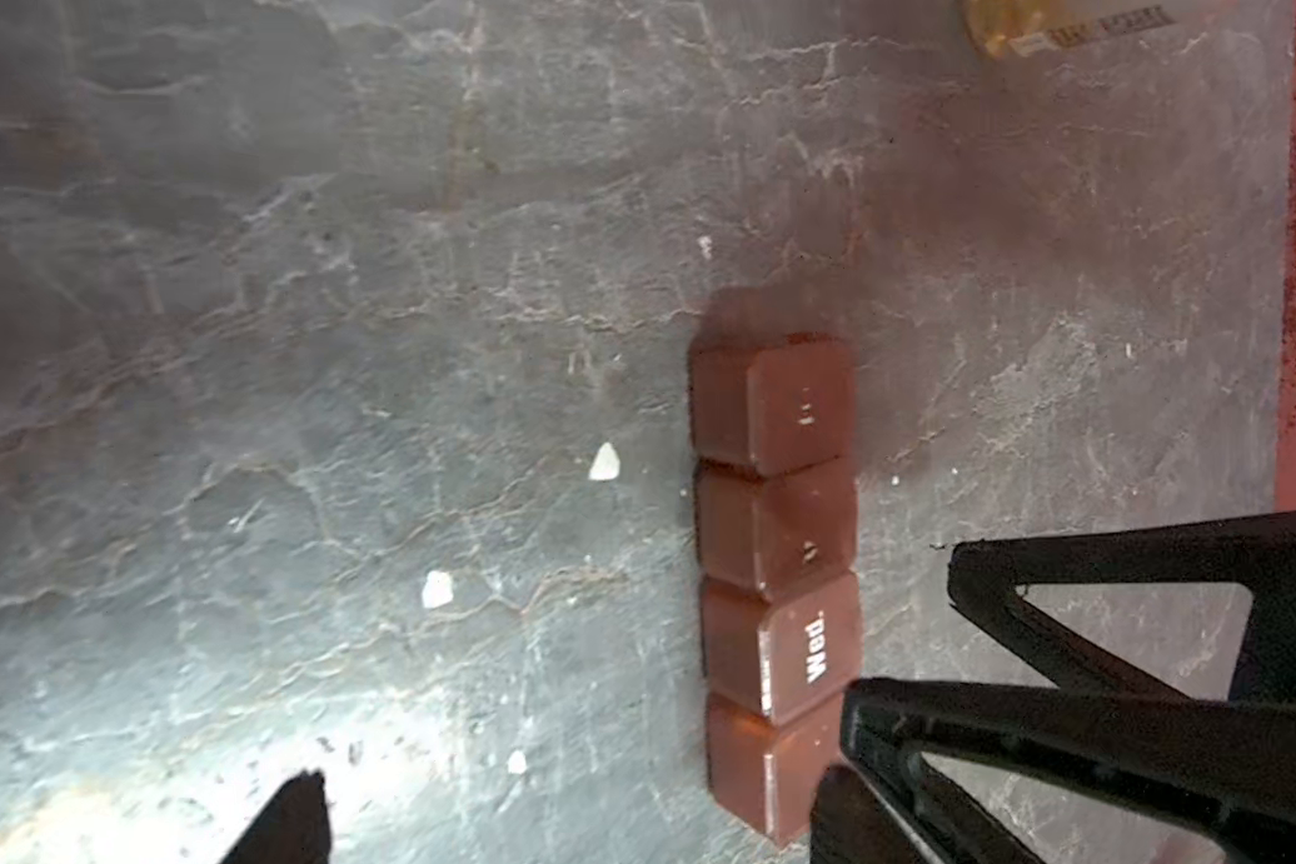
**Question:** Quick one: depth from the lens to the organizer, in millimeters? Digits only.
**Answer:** 201

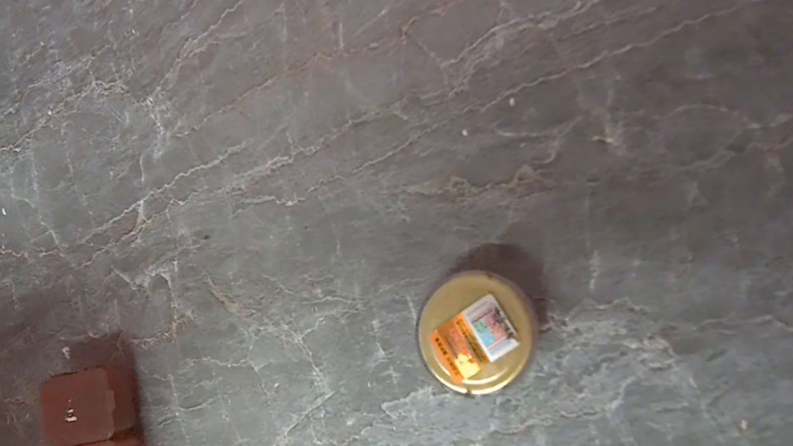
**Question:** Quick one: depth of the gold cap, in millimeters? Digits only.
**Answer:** 192

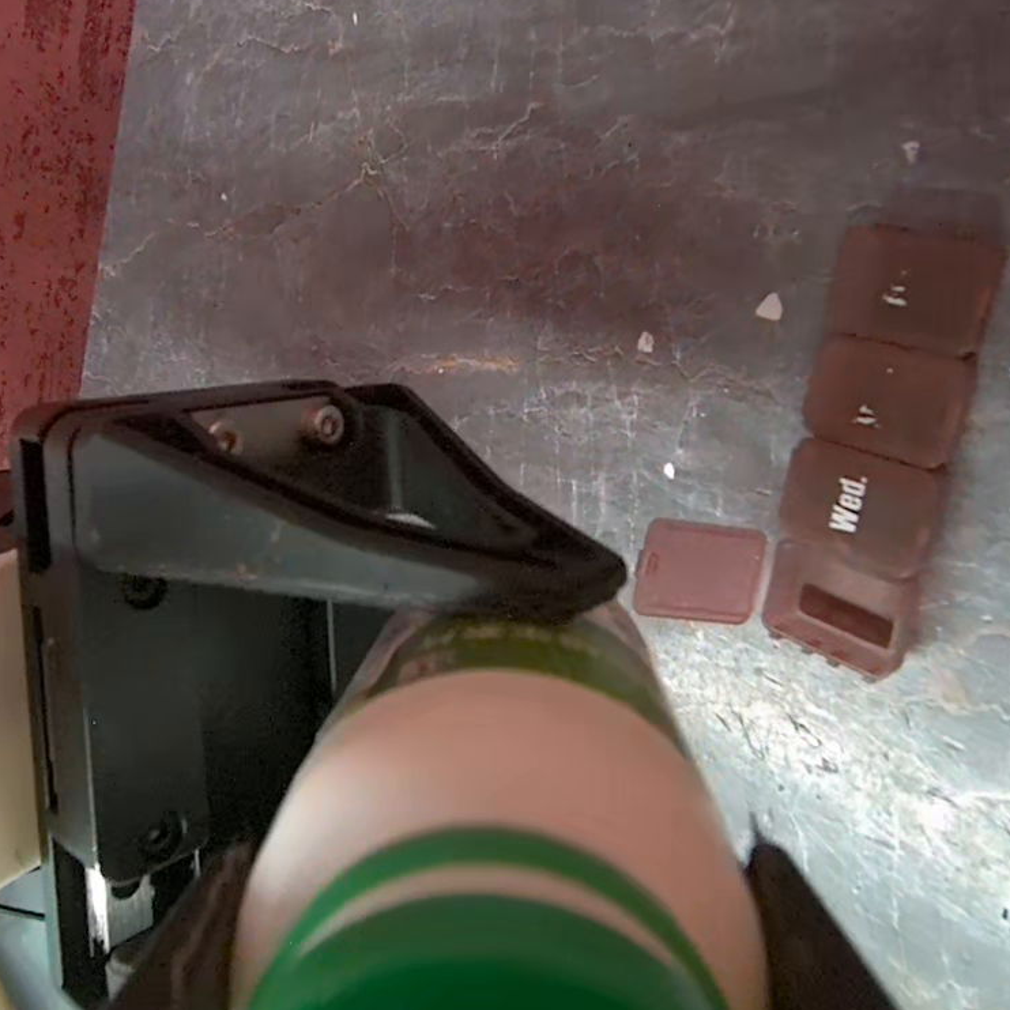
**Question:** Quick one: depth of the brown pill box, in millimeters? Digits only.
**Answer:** 250

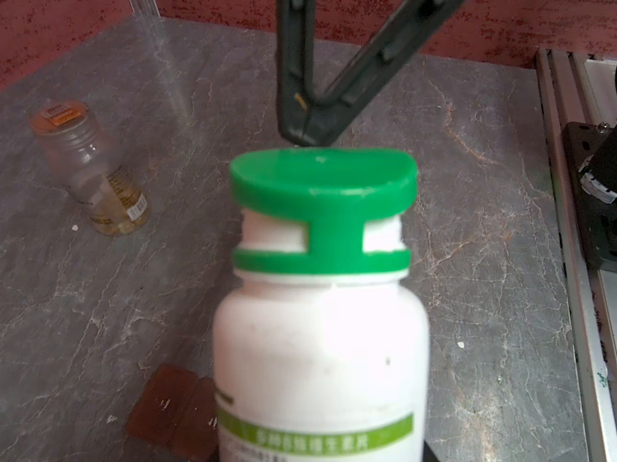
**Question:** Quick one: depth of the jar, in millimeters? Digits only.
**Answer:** 244

